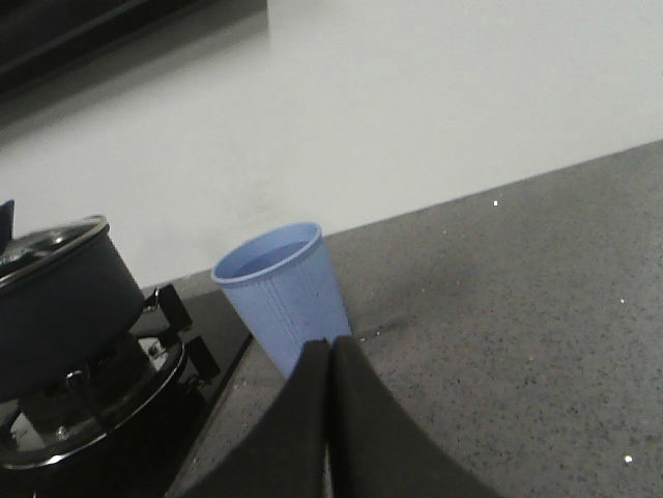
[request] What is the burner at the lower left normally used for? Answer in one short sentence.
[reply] It is used to heat food in cookware.
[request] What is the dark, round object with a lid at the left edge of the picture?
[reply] A cooking pot
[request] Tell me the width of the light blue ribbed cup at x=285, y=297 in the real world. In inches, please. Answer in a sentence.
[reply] The width across the light blue ribbed cup at x=285, y=297 works out to 3 inches.
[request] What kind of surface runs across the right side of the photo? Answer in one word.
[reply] Countertop
